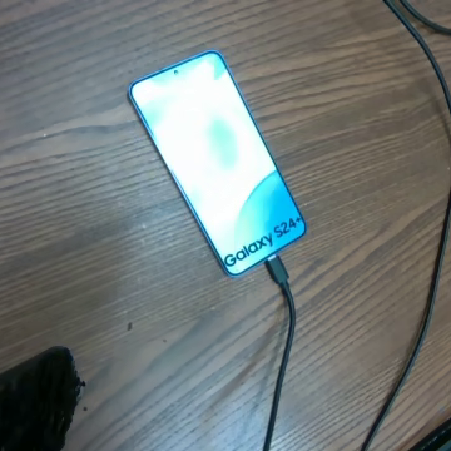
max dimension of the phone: 0.16m
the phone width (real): 0.07m
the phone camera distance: 0.29m
